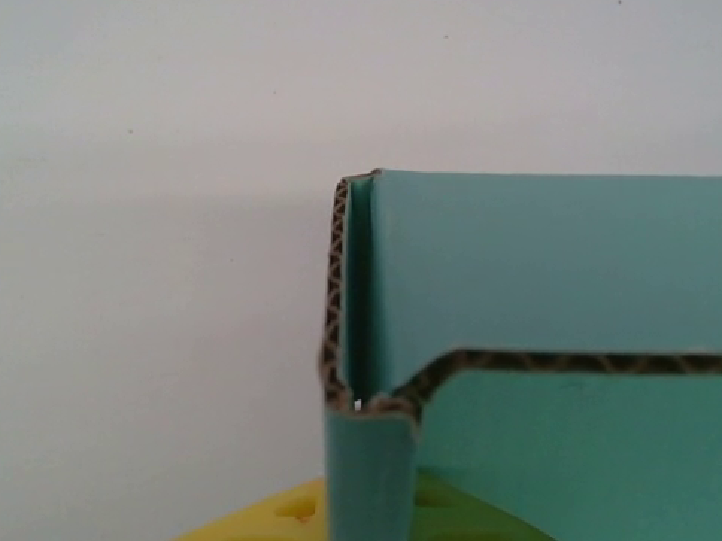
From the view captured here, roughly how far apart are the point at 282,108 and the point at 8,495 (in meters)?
0.22

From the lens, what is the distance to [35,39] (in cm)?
32.6

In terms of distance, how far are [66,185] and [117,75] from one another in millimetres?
79

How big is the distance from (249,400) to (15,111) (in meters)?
0.20

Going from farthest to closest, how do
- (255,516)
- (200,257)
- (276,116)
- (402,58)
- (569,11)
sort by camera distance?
1. (569,11)
2. (402,58)
3. (276,116)
4. (200,257)
5. (255,516)

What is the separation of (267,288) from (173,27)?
0.19 metres

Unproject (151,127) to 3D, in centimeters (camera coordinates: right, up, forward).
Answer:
(-10.7, 7.3, 29.8)

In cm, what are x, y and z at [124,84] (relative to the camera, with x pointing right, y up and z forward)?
(-12.6, 10.0, 31.3)

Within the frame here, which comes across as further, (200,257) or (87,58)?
(87,58)

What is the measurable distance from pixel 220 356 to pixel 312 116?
144 mm

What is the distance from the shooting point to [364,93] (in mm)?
326

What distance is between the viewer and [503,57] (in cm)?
35.5

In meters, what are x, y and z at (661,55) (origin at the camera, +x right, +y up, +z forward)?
(0.189, 0.135, 0.372)

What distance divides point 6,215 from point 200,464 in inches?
5.83

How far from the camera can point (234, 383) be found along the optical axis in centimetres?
22.6

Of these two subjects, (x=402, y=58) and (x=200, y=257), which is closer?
(x=200, y=257)

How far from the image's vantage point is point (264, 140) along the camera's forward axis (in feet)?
0.98

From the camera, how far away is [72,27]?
33.5cm

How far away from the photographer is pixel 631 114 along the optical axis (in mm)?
338

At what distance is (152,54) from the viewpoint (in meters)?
0.33

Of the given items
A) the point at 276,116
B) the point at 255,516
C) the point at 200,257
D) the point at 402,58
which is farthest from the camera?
the point at 402,58

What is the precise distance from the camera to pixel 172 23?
0.34 m

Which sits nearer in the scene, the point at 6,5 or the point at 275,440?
the point at 275,440
